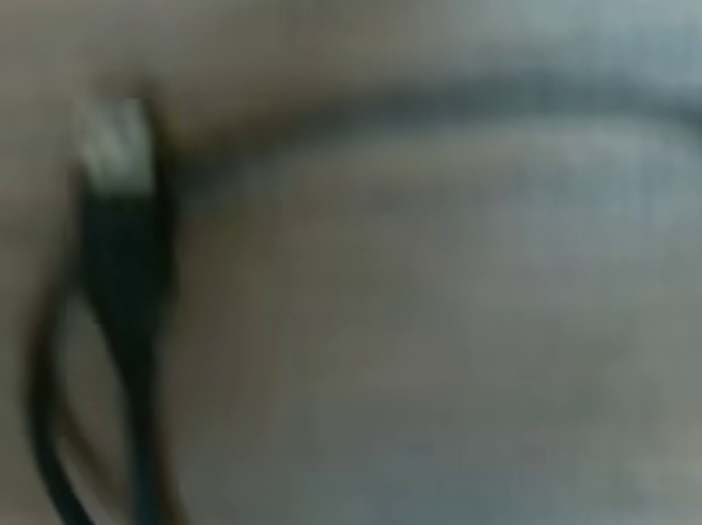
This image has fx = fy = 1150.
Operator: What's the straight distance from the point at 100,378 over to the point at 245,82?
(A) 115 mm (B) 64 mm
Robot: (B)
Operator: What depth would a depth sensor at the camera report for the point at 435,512?
(A) 599 mm (B) 234 mm (C) 374 mm
Robot: (B)
Operator: Checking: how far is the point at 700,65 from my camera right now?
(A) 100 mm (B) 467 mm (C) 1009 mm (D) 216 mm
Robot: (D)
Operator: The point at 615,424 — depth?
(A) 506 mm (B) 754 mm (C) 228 mm (D) 340 mm
Robot: (C)
Operator: Tell me the distance between the point at 700,65 and the point at 552,33.
(A) 29 mm (B) 48 mm
Robot: (A)
Operator: Depth of the point at 552,33 from the viewer?
(A) 385 mm (B) 217 mm (C) 122 mm
Robot: (B)
Operator: What is the depth value of the point at 245,82?
(A) 113 mm (B) 223 mm
Robot: (B)
Operator: Say how far the point at 552,258 is from the point at 615,424.
(A) 52 mm (B) 104 mm (C) 37 mm (D) 74 mm
Robot: (C)
